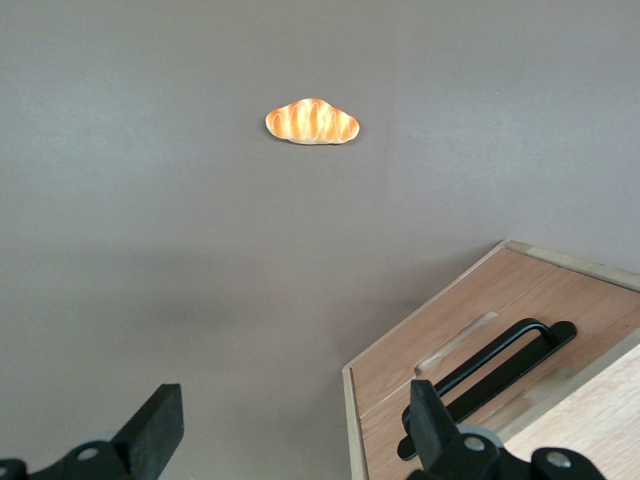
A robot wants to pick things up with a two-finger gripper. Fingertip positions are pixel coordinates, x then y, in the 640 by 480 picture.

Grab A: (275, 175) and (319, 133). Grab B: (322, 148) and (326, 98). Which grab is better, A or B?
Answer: B

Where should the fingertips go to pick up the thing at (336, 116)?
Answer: [[313, 93], [313, 151]]

